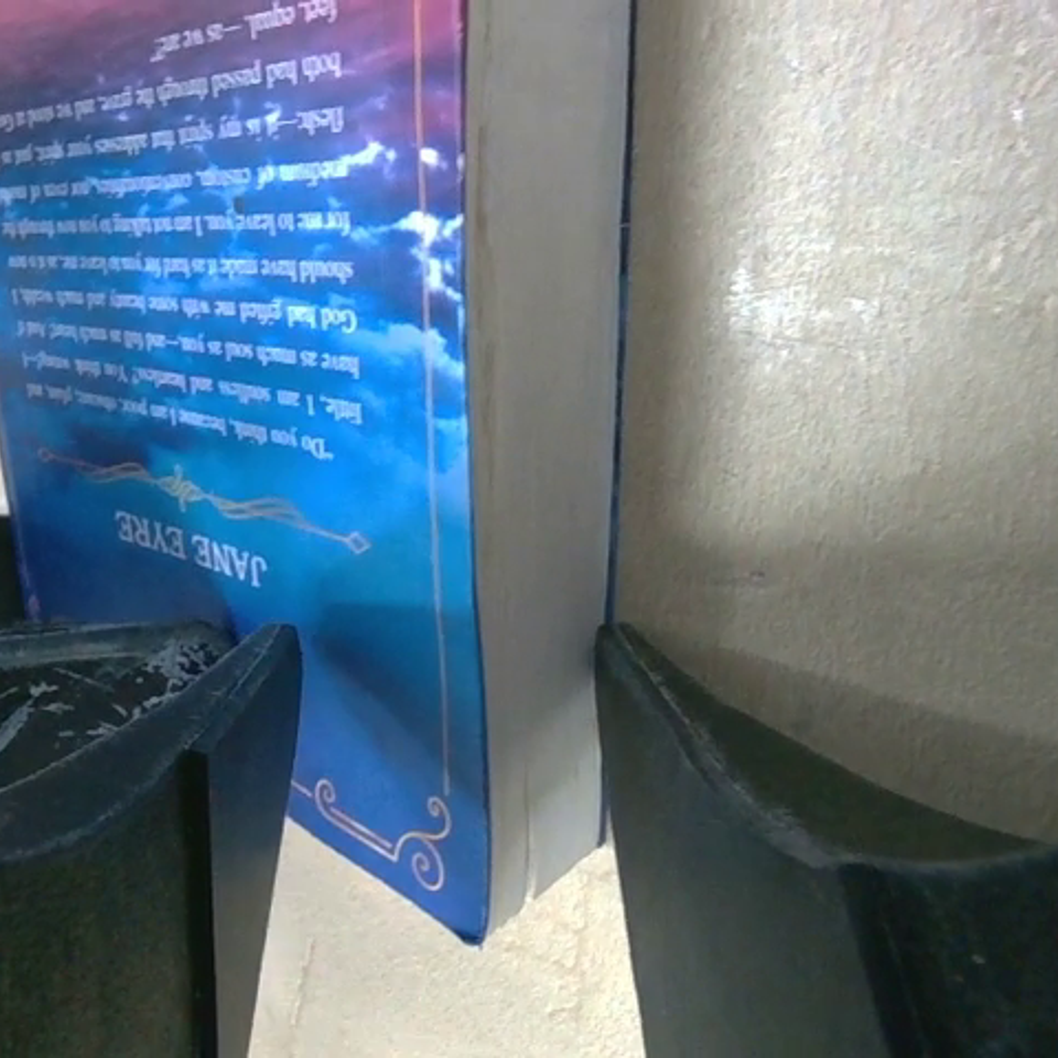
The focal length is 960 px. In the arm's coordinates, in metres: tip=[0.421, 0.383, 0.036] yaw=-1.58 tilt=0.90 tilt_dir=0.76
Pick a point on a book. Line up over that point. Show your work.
Book: pixel (292, 188)
Going straight down, the gripper lands at: (446, 642)
Error right in the picture: about -0.014 m
Error up in the picture: about 0.067 m
Picture right, in the arm's axes = (cos(yaw), sin(yaw)) = (cos(-1.58), sin(-1.58)) = (-0.009, -1.000)
Picture up, in the arm's axes = (-sin(yaw), cos(yaw)) = (1.000, -0.009)
Move = error right * picture right + error up * picture up = -0.014 * (-0.009, -1.000) + 0.067 * (1.000, -0.009) = (0.067, 0.013) m
New position = tip + move = (0.421, 0.383) + (0.067, 0.013) = (0.488, 0.396) m
Length of the move = sqrt(0.067^2 + 0.013^2) = 0.068 m
Lined up already (within 0.02 m)? 0.068 >= 0.02, so no
